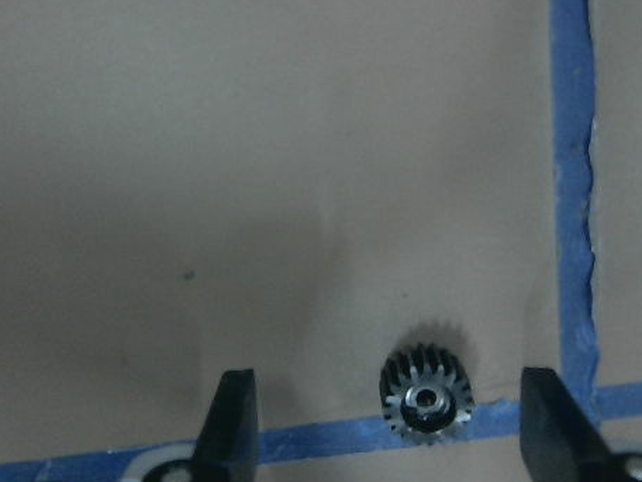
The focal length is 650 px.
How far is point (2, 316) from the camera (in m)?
0.157
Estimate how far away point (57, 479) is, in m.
0.168
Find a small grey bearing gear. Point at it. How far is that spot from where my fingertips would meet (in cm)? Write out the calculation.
Where the fingertips would meet: pixel (386, 400), depth ≈ 16.0 cm
Small grey bearing gear: pixel (424, 385), depth ≈ 15.6 cm
Forward = object depth − fingertip depth = 15.6 − 16.0 = -0.4 cm
Right of the fingertips ≈ 0.9 cm
Down from the fingertips ≈ -0.5 cm
Distance = √(forward² + right² + down²) = √((-0.4)² + 0.9² + (-0.5)²) = 1.1 cm
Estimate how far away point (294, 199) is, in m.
0.152
